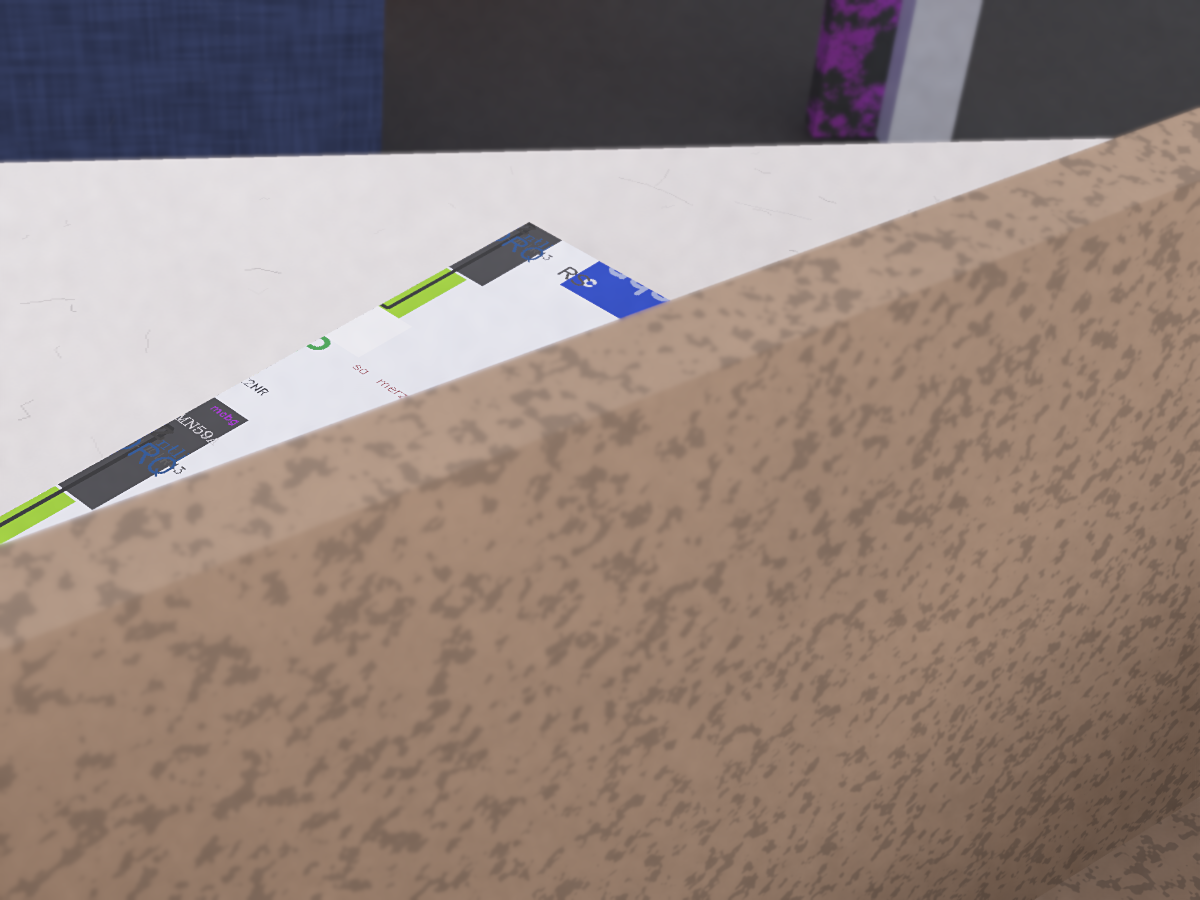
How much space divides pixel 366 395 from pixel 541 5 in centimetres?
176.2

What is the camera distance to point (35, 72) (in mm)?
1454

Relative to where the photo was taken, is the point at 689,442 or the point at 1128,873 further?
the point at 1128,873

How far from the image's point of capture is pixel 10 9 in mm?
1420

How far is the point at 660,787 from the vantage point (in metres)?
0.274

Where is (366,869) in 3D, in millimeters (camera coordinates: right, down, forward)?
(-28, 50, 242)

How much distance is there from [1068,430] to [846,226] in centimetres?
28.7

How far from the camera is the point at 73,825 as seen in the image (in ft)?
0.675

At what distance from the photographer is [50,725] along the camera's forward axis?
19.5 centimetres

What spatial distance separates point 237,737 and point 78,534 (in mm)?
30

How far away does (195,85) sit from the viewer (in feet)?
4.867

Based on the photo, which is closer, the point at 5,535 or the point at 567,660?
the point at 567,660

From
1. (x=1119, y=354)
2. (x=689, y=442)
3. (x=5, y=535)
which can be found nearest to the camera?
(x=689, y=442)

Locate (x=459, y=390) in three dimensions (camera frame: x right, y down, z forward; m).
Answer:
(-0.015, -0.006, 0.221)

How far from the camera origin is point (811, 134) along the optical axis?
201.2cm

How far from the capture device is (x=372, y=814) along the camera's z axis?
23.7 cm

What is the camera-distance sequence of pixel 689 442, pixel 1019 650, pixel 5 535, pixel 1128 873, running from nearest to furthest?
pixel 689 442 < pixel 1019 650 < pixel 1128 873 < pixel 5 535

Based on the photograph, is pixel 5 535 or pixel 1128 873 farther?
pixel 5 535

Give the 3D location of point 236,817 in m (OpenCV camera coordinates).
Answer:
(-0.040, 0.040, 0.221)

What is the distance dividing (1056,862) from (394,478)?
21.7cm

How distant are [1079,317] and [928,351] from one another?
0.030 metres

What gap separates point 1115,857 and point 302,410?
0.665ft

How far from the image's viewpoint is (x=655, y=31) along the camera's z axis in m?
2.149
